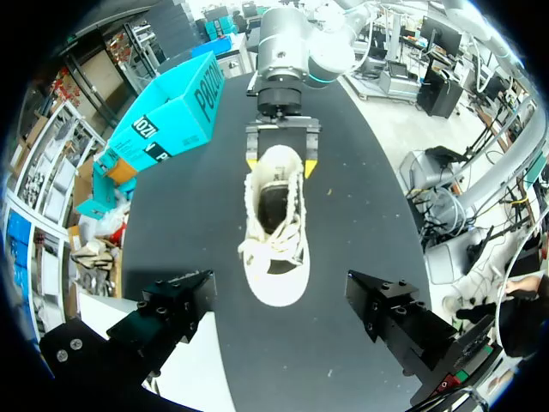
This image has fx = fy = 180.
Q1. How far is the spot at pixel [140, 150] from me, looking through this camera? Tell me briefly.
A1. Close to 37.0 centimeters.

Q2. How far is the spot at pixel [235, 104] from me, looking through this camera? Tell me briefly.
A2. Close to 48.3 centimeters.

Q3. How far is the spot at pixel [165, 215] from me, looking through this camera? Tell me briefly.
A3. Close to 36.1 centimeters.

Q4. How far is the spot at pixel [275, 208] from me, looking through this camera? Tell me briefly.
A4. Close to 24.2 centimeters.

